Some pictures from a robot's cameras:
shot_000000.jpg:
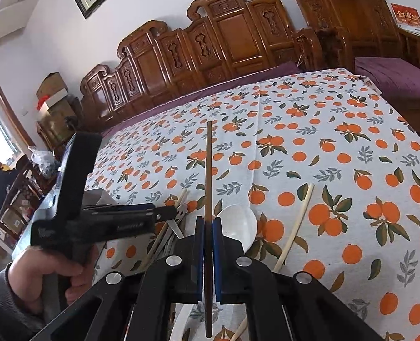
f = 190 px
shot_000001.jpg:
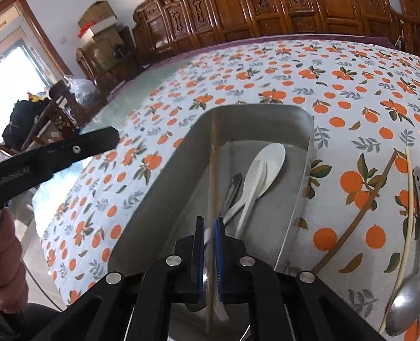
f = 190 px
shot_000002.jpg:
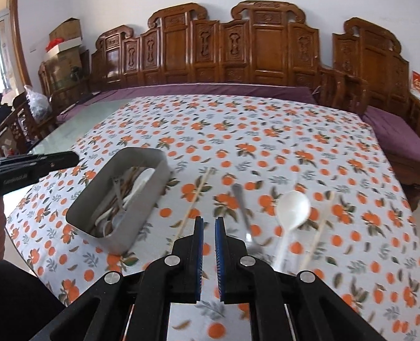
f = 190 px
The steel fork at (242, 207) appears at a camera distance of 31.2 cm.
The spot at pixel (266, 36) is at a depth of 105.0 cm.
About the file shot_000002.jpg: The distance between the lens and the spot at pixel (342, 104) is 64.8 cm.
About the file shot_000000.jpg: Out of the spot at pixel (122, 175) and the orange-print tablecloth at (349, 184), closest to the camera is the orange-print tablecloth at (349, 184).
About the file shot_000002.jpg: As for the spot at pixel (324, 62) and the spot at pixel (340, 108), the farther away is the spot at pixel (324, 62).
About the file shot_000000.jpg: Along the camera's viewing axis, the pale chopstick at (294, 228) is 18.1 cm out.
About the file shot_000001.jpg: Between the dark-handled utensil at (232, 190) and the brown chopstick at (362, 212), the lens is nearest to the brown chopstick.
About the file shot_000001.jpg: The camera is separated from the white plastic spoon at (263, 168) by 17.8 cm.
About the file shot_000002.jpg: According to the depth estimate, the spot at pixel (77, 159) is 19.6 cm from the camera.
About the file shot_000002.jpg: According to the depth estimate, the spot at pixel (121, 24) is 129.4 cm from the camera.
